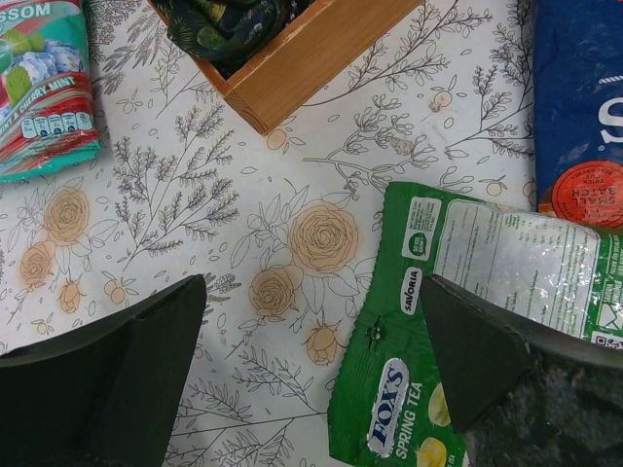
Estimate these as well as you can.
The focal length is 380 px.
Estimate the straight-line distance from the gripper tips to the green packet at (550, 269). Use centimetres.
approx 9.3cm

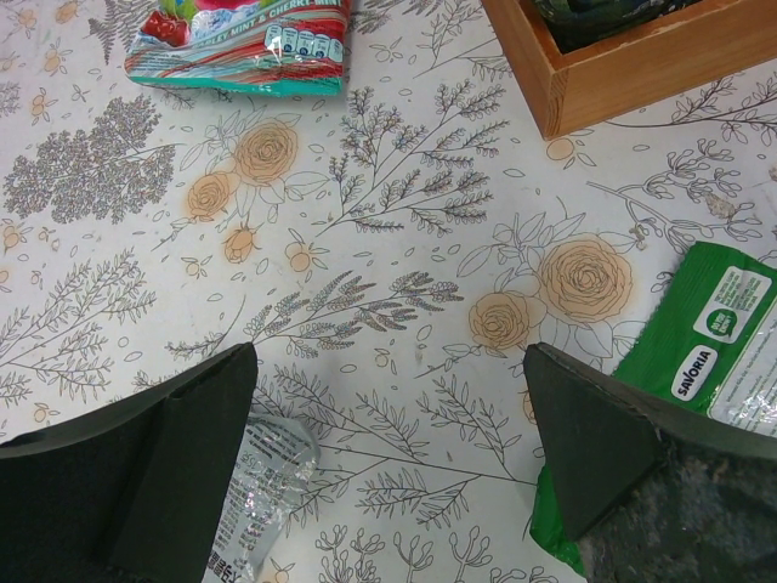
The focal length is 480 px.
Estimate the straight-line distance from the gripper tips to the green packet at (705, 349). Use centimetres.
approx 12.1cm

